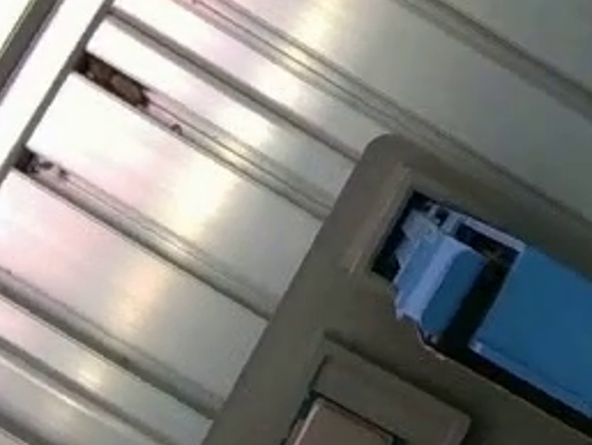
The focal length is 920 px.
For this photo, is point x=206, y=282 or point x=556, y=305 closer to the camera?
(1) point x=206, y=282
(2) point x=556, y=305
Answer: 2
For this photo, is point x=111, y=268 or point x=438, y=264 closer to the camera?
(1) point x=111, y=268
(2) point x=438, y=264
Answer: 2
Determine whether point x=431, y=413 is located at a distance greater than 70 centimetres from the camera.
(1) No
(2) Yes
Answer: 1
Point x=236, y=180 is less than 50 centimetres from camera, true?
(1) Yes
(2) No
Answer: 1
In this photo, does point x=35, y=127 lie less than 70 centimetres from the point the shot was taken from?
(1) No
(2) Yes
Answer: 2
